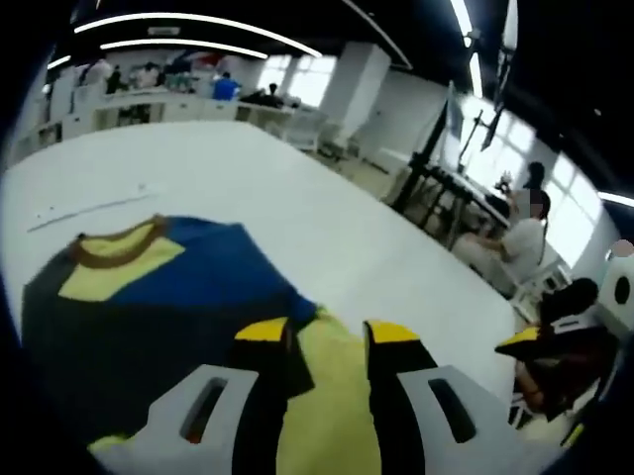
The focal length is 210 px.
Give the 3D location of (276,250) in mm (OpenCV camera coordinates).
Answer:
(-57, 21, 244)

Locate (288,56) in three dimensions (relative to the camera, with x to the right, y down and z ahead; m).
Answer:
(-1.048, -5.055, 4.390)

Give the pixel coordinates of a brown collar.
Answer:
[119, 247]

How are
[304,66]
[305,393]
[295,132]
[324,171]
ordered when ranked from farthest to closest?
[304,66] > [295,132] > [324,171] > [305,393]

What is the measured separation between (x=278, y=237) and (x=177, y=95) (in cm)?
270.4

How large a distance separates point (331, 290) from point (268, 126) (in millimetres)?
2375

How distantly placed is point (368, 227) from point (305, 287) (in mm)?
198

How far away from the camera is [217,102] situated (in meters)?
1.601

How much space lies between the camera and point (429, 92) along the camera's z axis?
334.9 cm

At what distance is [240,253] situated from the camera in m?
0.209

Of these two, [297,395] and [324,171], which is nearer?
[297,395]

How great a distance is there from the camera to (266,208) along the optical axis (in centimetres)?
31.0

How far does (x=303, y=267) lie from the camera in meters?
0.236

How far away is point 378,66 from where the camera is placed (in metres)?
3.249

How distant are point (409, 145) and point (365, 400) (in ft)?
15.180

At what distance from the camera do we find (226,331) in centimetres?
13.8

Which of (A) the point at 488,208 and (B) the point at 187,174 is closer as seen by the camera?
(B) the point at 187,174

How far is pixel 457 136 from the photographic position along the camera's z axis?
1.823ft
